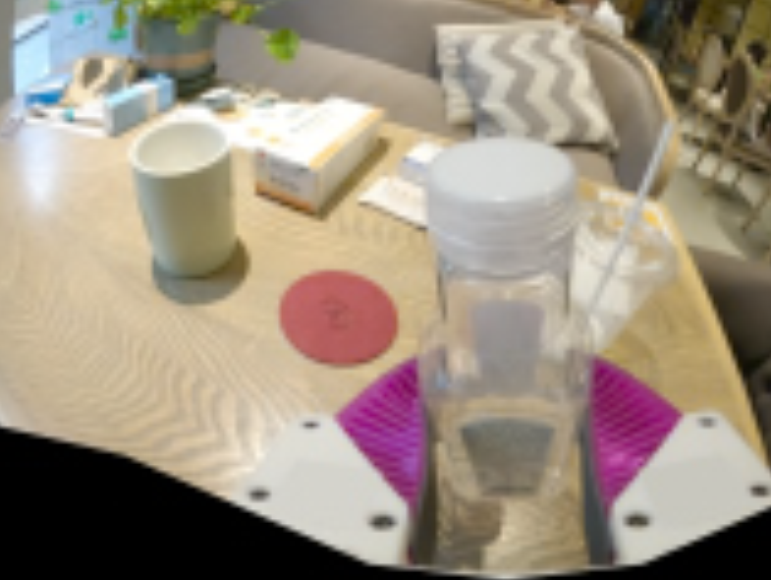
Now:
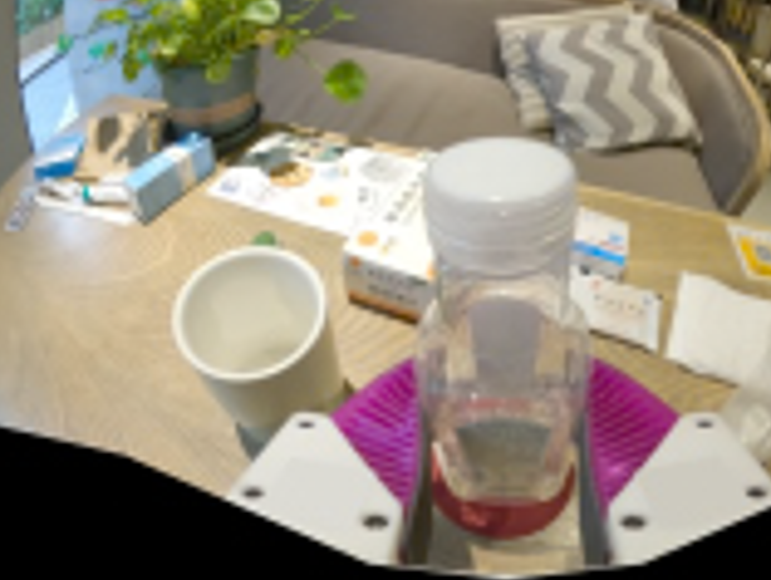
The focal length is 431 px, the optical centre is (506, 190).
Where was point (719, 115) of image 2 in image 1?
[635, 122]
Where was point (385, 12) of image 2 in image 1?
[338, 12]
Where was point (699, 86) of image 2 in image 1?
[620, 96]
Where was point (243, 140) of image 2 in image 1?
[198, 87]
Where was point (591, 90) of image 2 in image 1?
[512, 92]
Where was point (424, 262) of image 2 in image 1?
[309, 156]
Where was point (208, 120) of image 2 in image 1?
[174, 66]
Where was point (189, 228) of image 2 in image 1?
[146, 141]
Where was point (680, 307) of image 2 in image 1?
hidden
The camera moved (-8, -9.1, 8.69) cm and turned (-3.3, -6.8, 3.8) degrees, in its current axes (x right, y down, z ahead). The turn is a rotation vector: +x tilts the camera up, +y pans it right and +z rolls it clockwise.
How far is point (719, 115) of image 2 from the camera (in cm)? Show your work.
In image 1: (635, 122)
Lens distortion: too large to triangulate
Depth by eye: about 103.8 cm
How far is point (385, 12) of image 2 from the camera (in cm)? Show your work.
In image 1: (338, 12)
Lens distortion: too large to triangulate
Depth by eye: about 131.5 cm
